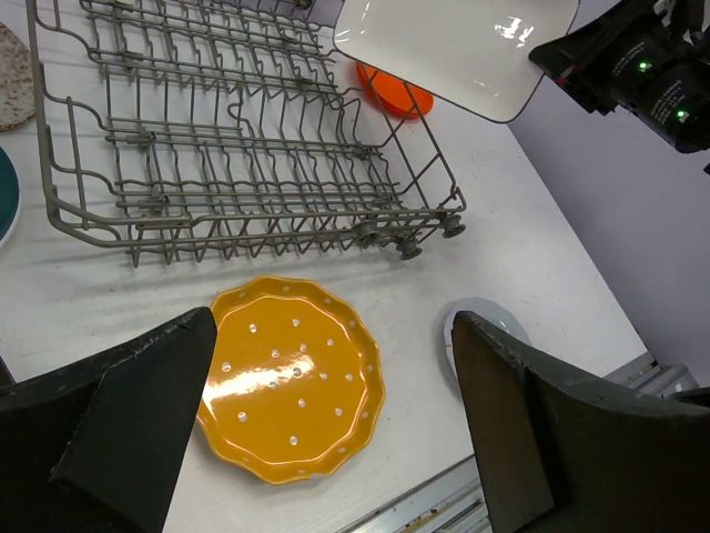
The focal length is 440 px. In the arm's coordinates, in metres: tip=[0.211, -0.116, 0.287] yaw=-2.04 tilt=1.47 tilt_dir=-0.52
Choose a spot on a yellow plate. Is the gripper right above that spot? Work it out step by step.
Yellow plate: at (294, 394)
Spot straight below the gripper: (188, 450)
Error right in the image ≈ 0.086 m
Error up in the image ≈ 0.057 m
Image right, in the arm's axes = (cos(yaw), sin(yaw)) = (cos(-2.04), sin(-2.04)) = (-0.452, -0.892)
Image up, in the arm's axes = (-sin(yaw), cos(yaw)) = (0.892, -0.452)
Move = error right × image right + error up × image up = 0.086 × (-0.452, -0.892) + 0.057 × (0.892, -0.452) = (0.012, -0.102) m
Goal = tip + move = (0.211, -0.116) + (0.012, -0.102) = (0.223, -0.218) m
Distance to move = √(0.012² + (-0.102)²) = 0.103 m
Lined up (within 0.02 m)? 0.103 ≥ 0.02, so no
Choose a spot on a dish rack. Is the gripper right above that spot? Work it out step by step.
Dish rack: at (217, 136)
Spot straight below the gripper: (188, 450)
Error right in the image ≈ -0.037 m (measured parallel to the ground, though from here the point appears right of the landing spot)
Error up in the image ≈ 0.347 m
Image right, in the arm's axes = (cos(yaw), sin(yaw)) = (cos(-2.04), sin(-2.04)) = (-0.452, -0.892)
Image up, in the arm's axes = (-sin(yaw), cos(yaw)) = (0.892, -0.452)
Move = error right × image right + error up × image up = -0.037 × (-0.452, -0.892) + 0.347 × (0.892, -0.452) = (0.326, -0.124) m
Goal = tip + move = (0.211, -0.116) + (0.326, -0.124) = (0.537, -0.240) m
Distance to move = √(0.326² + (-0.124)²) = 0.349 m
Lined up (within 0.02 m)? 0.349 ≥ 0.02, so no
